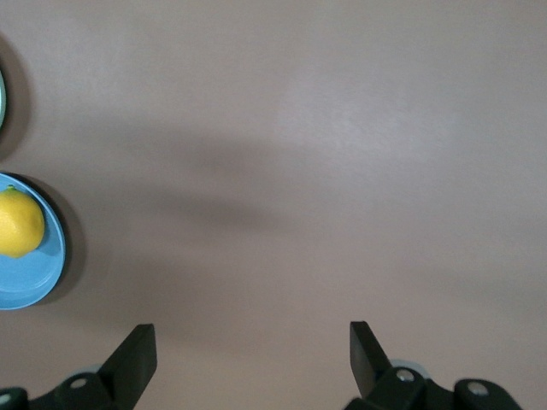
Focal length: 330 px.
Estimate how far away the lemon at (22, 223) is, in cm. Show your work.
Actual span ≈ 8.3 cm
Opposite edges: (22, 192), (22, 255)
Span in the image = 255 - 192 = 63 px
Depth = focal length * actual span / span in the image = 330 * 8.3 / 63 = 43.5 cm
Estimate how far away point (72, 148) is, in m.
0.442
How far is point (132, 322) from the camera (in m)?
0.489
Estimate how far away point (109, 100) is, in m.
0.427
